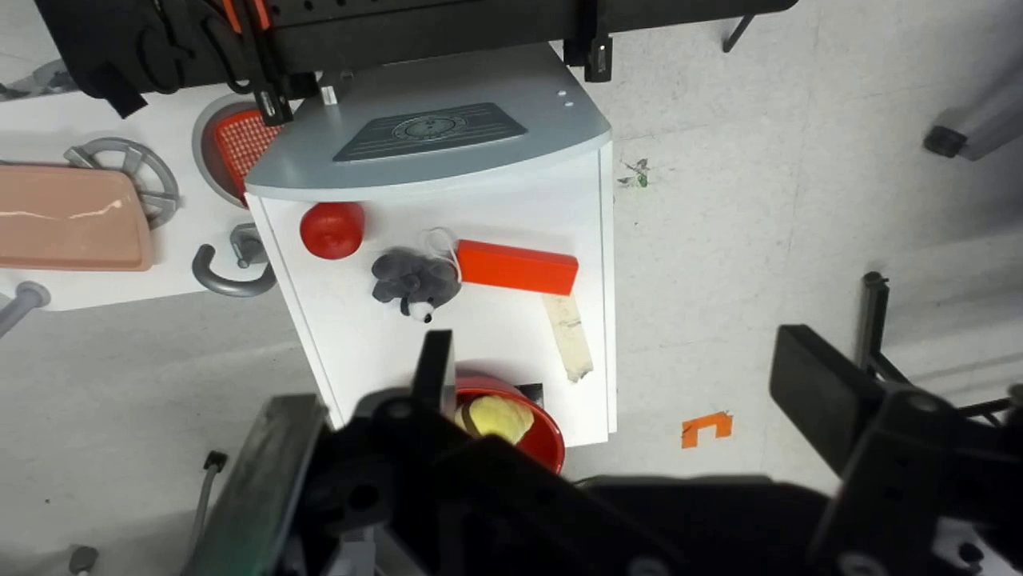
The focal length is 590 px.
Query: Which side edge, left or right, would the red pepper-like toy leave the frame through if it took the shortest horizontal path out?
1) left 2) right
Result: 1
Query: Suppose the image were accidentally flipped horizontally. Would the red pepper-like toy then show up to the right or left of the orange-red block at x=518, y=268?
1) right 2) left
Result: 1
